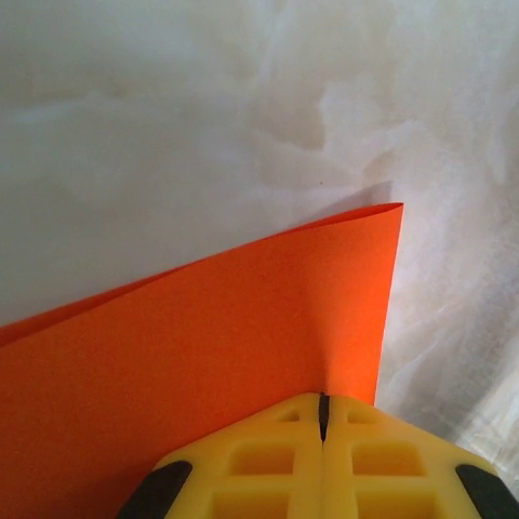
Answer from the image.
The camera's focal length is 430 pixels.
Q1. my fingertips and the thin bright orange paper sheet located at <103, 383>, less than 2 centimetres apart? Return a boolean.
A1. false

